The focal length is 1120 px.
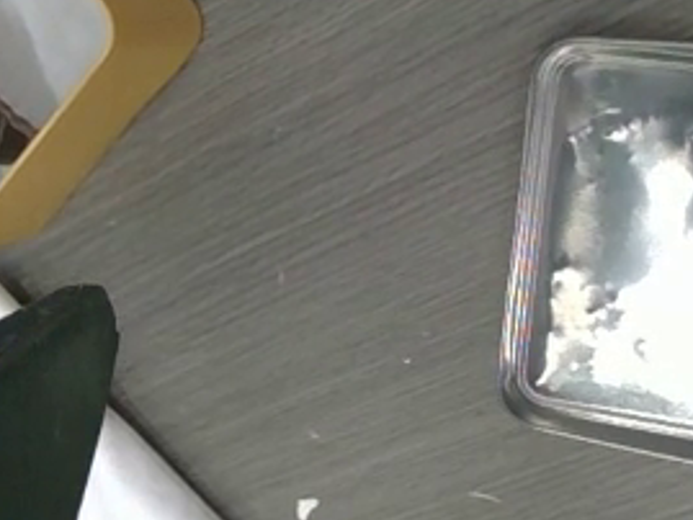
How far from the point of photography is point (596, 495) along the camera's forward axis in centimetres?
35.4

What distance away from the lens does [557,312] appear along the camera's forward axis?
0.34 metres

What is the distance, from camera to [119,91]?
35.5 centimetres

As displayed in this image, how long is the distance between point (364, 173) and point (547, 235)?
63 millimetres

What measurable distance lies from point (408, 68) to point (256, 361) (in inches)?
4.57

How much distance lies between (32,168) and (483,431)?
0.544ft

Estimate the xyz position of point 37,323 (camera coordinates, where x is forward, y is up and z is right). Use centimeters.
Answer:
(13.4, -0.7, -3.5)

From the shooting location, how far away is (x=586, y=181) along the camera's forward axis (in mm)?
333

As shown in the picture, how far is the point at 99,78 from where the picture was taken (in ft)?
1.11

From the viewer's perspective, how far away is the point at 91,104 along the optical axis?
1.143 feet

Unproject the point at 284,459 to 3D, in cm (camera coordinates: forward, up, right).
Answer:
(39.5, -6.9, -2.0)

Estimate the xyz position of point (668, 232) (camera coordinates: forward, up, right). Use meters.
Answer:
(0.326, 0.008, 0.097)

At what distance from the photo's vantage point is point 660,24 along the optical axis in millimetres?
315

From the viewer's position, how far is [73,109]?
1.126 ft

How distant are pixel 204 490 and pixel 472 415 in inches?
4.20

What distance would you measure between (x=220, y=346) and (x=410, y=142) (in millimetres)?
102

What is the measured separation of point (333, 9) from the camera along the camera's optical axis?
1.157 ft
